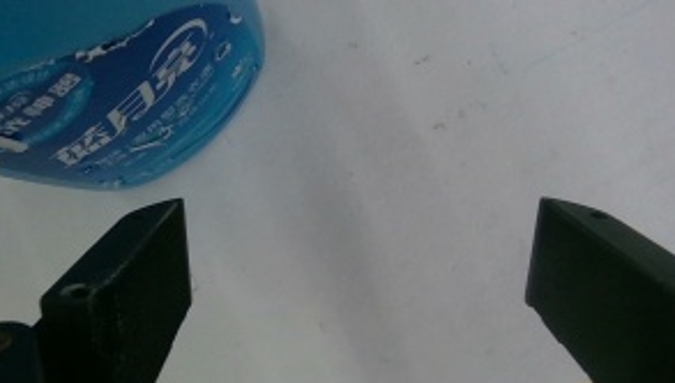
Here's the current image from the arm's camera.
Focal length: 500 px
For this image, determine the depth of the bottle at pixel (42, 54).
0.092 m.
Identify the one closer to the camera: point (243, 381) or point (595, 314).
Point (595, 314).
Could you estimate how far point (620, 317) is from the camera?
0.079 m.
